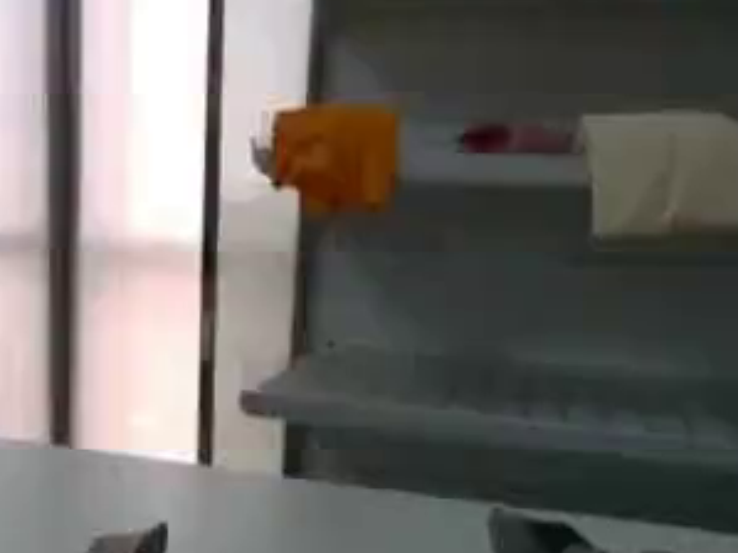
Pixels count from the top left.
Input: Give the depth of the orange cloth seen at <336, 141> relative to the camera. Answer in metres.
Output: 1.148 metres.
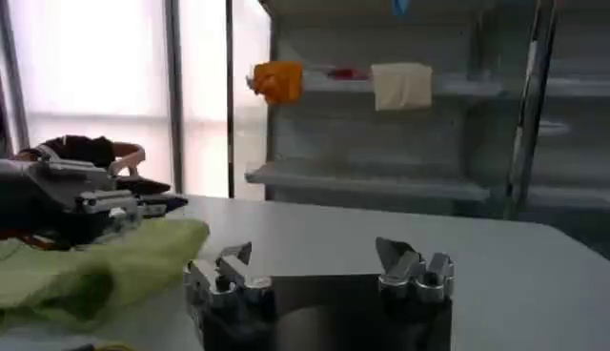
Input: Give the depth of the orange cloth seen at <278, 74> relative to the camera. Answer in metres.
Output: 1.148 metres.
